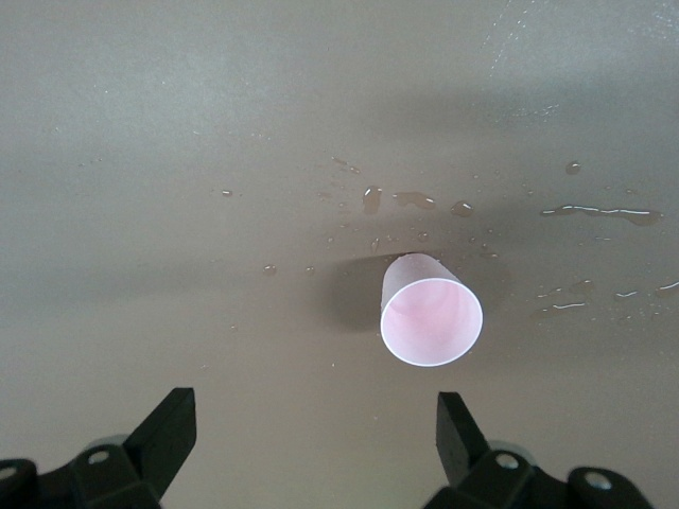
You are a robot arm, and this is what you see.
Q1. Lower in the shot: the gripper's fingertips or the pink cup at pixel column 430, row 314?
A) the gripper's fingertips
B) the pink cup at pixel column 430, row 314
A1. A

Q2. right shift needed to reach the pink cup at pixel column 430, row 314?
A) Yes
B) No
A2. A

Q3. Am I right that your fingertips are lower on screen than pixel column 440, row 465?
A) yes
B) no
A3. B

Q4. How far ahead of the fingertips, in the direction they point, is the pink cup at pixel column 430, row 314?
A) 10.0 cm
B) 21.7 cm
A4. B

